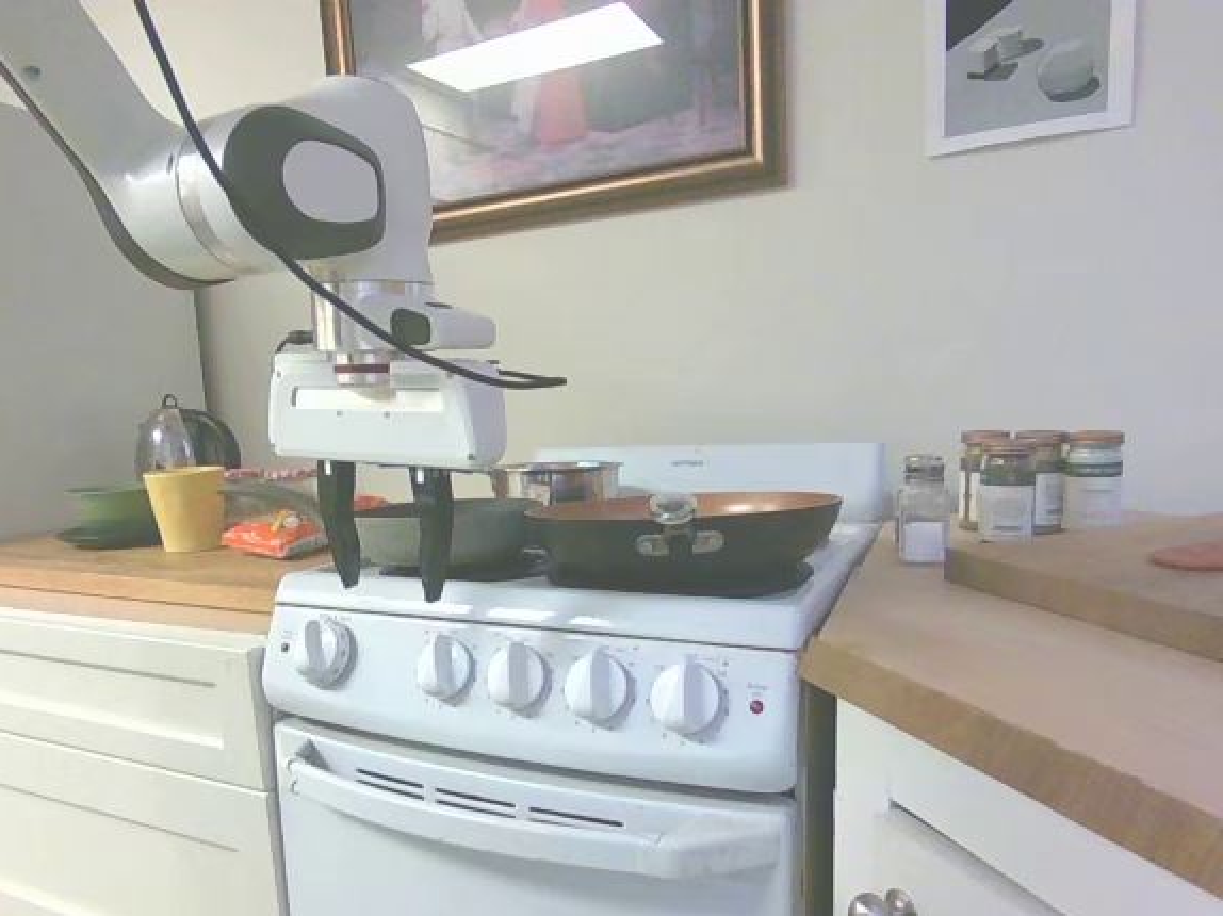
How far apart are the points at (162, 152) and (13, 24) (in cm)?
9.1
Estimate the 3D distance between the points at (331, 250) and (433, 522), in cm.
19.4
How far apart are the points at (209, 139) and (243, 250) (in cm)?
6.1
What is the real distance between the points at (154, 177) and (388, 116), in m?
0.151
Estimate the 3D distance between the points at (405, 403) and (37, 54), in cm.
28.4
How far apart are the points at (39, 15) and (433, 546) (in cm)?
38.6
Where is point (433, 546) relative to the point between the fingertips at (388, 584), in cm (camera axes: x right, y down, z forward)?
3.8, -3.1, -3.5
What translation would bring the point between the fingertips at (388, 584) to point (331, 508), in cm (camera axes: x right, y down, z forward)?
-4.4, -5.8, 0.3
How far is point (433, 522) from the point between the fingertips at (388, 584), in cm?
7.5
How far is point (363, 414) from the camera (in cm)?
60.1
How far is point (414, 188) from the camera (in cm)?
56.5
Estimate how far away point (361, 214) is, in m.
0.514
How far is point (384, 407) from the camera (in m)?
0.591
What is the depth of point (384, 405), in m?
0.590
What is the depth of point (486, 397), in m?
0.562
